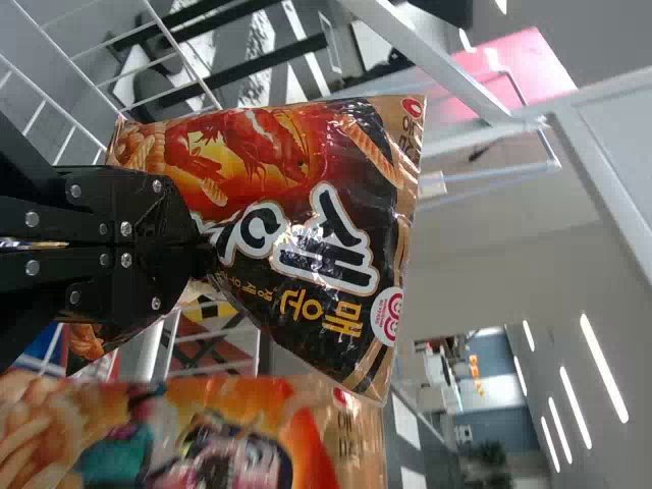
[INFO] measured depth of pixel (x=21, y=279) (centimetres): 10
[INFO] 3D dist pixel (x=306, y=45) to pixel (x=282, y=289) (centimetres): 183
[INFO] pixel (x=285, y=320) depth (centimetres): 16
[INFO] closer to camera (pixel (x=306, y=45) vs pixel (x=578, y=270)): pixel (x=578, y=270)
